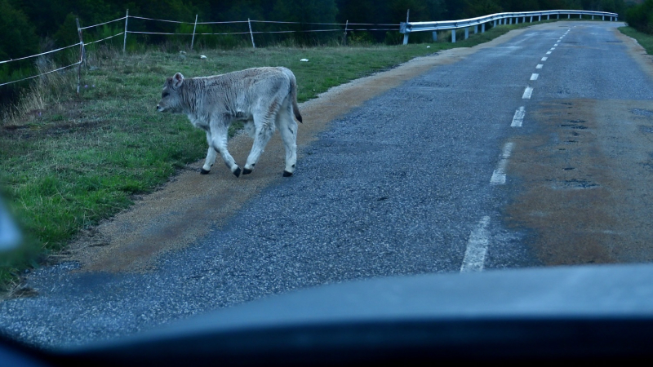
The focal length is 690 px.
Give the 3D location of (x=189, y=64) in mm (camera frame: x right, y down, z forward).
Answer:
(-3554, -3087, 17984)

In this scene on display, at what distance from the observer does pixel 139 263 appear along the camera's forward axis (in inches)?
217

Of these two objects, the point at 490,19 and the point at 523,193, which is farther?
the point at 490,19

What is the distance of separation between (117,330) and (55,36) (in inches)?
1294

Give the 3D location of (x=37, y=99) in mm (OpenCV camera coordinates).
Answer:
(-5600, -1635, 13391)

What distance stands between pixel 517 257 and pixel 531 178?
271cm

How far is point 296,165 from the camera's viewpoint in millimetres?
8844

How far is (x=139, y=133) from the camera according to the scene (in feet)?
34.2

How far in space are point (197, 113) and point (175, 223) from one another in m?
2.28

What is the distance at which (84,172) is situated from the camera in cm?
812

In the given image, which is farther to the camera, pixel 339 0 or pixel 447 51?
pixel 339 0

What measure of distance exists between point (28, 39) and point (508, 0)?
47.3 meters

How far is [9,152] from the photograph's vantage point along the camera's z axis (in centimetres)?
916

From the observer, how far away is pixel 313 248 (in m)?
5.70

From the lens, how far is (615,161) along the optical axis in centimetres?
858

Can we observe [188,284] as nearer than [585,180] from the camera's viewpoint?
Yes

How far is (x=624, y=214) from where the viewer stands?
21.1 feet

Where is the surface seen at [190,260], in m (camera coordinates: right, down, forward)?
(-1.08, 0.62, 5.52)

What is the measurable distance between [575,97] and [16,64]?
17.6 m

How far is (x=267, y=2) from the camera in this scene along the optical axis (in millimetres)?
50188

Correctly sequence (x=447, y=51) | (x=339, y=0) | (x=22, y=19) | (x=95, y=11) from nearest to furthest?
1. (x=447, y=51)
2. (x=22, y=19)
3. (x=95, y=11)
4. (x=339, y=0)

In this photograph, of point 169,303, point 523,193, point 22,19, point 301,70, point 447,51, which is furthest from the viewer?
point 22,19

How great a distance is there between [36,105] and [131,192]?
21.5 ft
